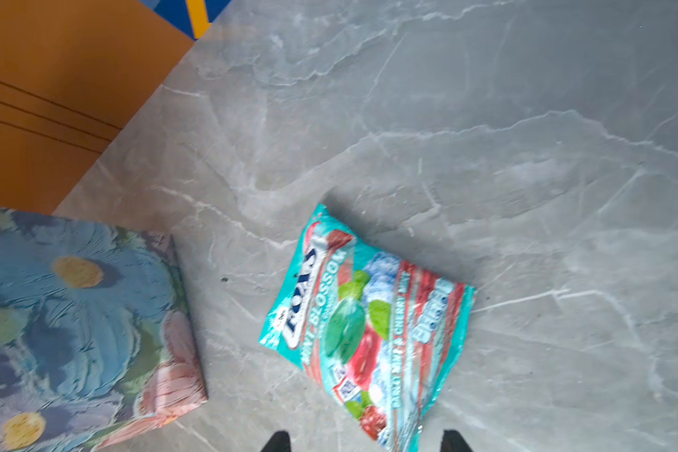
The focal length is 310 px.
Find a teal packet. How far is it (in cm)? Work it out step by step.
Pixel: (367, 320)
Endpoints: (330, 395), (404, 260)
Apparent size = sqrt((404 - 330)**2 + (395 - 260)**2) = 154 px
Physical size ~ 11.5 cm
Depth = focal length * physical size / apparent size = 310 * 11.5 / 154 = 23.1 cm
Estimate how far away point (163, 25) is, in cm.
37.9
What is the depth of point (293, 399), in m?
0.295
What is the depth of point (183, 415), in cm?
37.9
